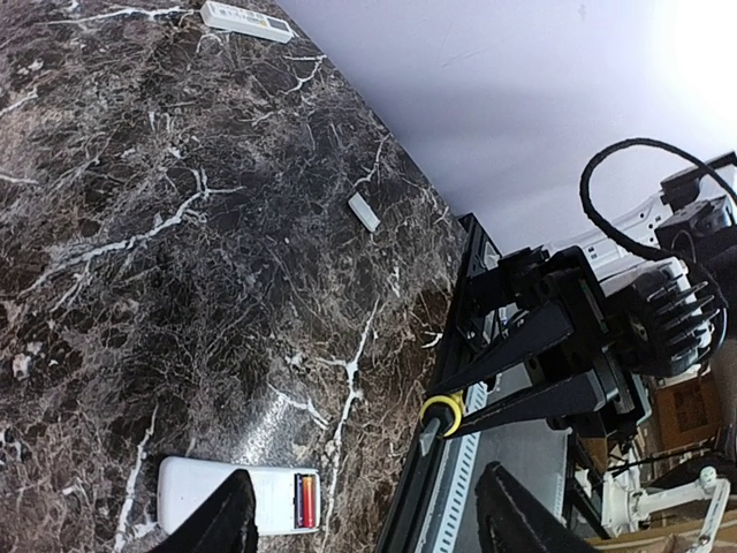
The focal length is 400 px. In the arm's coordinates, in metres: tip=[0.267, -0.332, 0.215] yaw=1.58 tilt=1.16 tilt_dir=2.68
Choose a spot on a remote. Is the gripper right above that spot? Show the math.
Remote: at (190, 490)
Going straight down, the gripper lands at: (149, 472)
Offset right in the picture ≈ 0.024 m
Offset up in the picture ≈ -0.008 m
Picture right, in the arm's axes = (cos(yaw), sin(yaw)) = (cos(1.58), sin(1.58)) = (-0.009, 1.000)
Picture up, in the arm's axes = (-sin(yaw), cos(yaw)) = (-1.000, -0.009)
Move = offset right × picture right + offset up × picture up = 0.024 × (-0.009, 1.000) + (-0.008) × (-1.000, -0.009) = (0.008, 0.024) m
New position = tip + move = (0.267, -0.332) + (0.008, 0.024) = (0.275, -0.308) m
Length of the move = √(0.008² + 0.024²) = 0.025 m
Lined up (within 0.02 m)? 0.025 ≥ 0.02, so no
